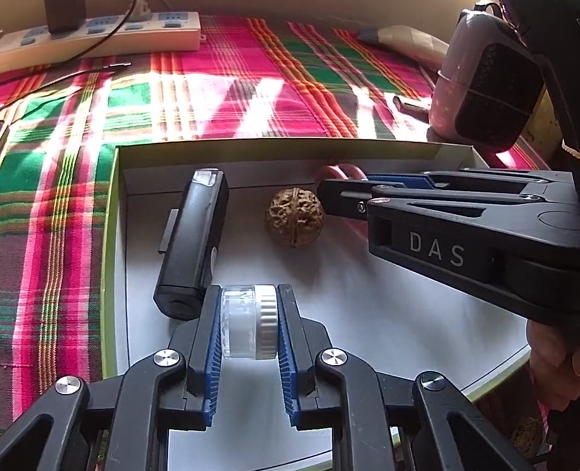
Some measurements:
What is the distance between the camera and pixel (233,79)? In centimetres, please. 25.7 centimetres.
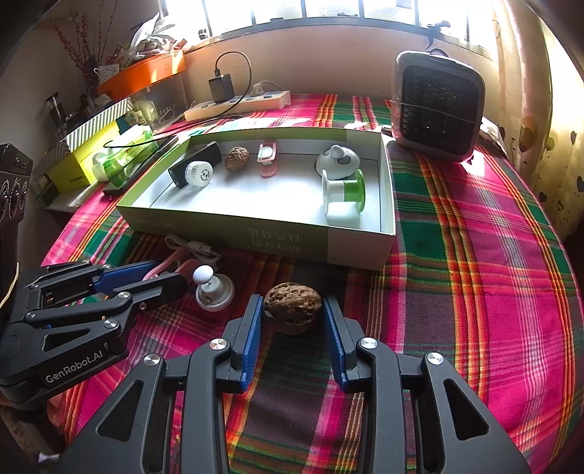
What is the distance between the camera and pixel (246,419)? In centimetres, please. 9.0 centimetres.
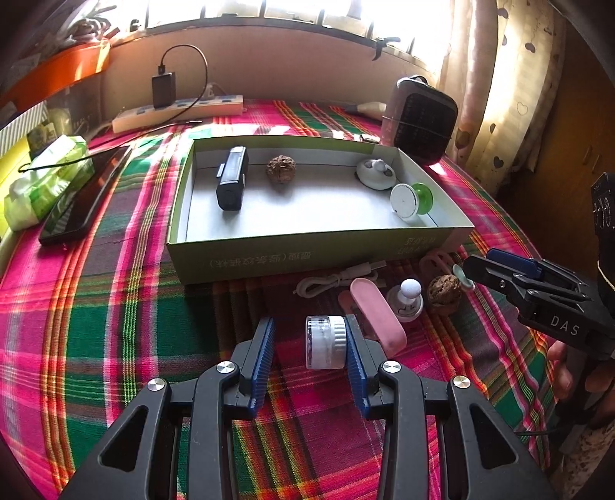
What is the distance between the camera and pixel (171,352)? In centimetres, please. 10.6 centimetres.
